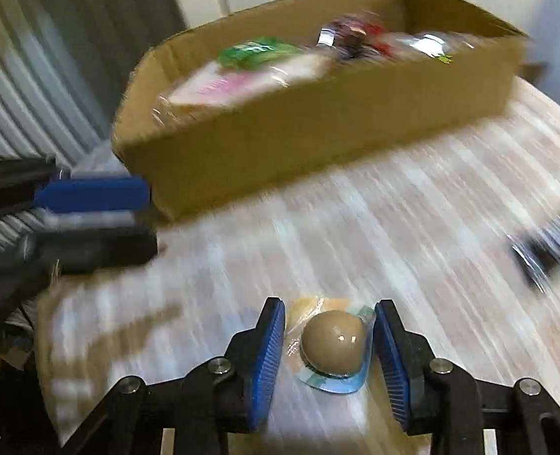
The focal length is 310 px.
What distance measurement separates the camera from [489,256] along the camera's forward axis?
11.5 centimetres

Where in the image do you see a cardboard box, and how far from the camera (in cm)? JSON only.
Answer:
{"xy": [324, 126], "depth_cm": 14.0}

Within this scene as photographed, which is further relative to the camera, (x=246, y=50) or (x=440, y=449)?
(x=246, y=50)

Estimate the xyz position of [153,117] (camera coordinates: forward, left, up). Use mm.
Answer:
(198, 93, 78)

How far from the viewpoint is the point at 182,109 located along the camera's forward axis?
0.184 metres

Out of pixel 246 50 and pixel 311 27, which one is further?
pixel 311 27

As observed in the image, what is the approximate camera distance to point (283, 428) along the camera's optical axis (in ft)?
0.326

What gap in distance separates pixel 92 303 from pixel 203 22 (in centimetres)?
25.9

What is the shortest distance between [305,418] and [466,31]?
0.909 ft

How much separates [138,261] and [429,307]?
0.113 m

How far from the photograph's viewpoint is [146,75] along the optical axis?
0.206 meters

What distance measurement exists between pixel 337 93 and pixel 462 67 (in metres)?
0.071

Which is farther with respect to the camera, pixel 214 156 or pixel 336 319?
pixel 214 156

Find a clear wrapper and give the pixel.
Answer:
(334, 339)

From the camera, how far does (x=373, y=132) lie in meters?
0.150

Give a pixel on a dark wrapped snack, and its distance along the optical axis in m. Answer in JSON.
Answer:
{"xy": [555, 252], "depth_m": 0.098}

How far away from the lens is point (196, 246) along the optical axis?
0.522ft

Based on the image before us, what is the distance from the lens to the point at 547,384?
75mm

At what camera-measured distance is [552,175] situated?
0.411ft

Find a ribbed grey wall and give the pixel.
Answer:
(26, 81)

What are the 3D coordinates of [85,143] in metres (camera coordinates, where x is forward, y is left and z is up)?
(0.412, 0.321, 0.133)
